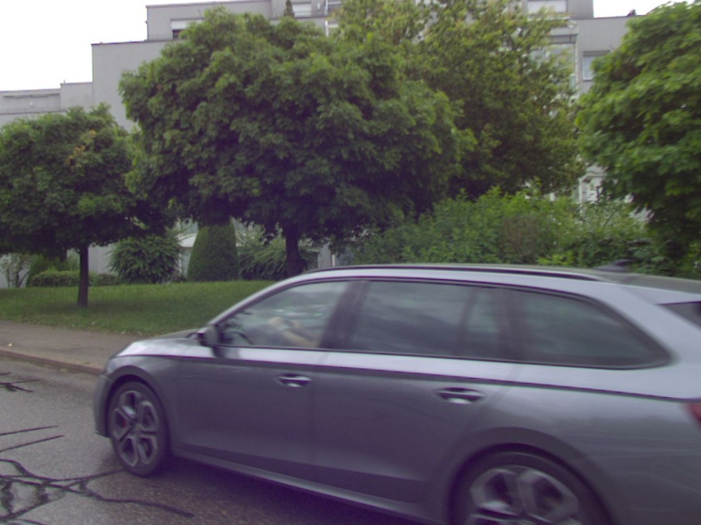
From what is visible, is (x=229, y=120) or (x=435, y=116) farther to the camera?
(x=435, y=116)

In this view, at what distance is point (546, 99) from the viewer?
14.5 meters

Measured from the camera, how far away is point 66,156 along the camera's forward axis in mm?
13342

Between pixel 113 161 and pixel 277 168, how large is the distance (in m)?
5.95

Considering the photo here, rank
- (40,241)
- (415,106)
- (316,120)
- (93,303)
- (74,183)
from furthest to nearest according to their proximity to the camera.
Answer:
(93,303)
(40,241)
(74,183)
(415,106)
(316,120)

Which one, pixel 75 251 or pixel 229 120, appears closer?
pixel 229 120

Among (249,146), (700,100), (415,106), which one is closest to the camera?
(700,100)

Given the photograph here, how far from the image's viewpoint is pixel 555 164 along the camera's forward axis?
529 inches

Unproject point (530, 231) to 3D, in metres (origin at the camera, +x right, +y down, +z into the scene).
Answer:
(2.25, -0.39, 8.88)

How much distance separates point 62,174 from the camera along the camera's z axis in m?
13.4

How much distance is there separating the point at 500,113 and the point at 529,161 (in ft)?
4.11

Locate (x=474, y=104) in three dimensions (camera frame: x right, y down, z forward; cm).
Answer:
(222, -282, 1253)

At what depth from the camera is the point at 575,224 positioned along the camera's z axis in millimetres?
8847

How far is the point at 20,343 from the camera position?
11.4 meters

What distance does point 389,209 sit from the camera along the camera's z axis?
10.4 metres

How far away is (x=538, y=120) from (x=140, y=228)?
29.9 ft

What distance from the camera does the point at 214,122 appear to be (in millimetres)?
9270

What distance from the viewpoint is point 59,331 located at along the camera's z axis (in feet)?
41.5

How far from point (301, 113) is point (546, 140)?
5.73 m

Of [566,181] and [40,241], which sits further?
[40,241]

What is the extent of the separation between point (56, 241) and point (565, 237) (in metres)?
11.0

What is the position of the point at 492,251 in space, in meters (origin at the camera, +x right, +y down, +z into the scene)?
(1.84, -0.14, 9.11)

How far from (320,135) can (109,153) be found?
260 inches
